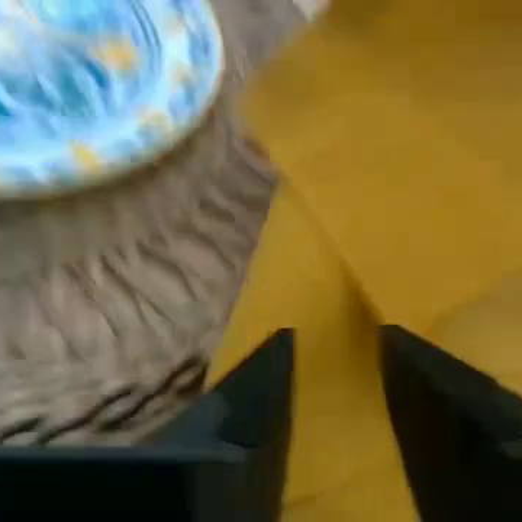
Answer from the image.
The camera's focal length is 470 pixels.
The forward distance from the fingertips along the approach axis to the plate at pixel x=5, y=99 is 10 cm.
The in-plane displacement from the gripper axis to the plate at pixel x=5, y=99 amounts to 12 cm left and 5 cm up.
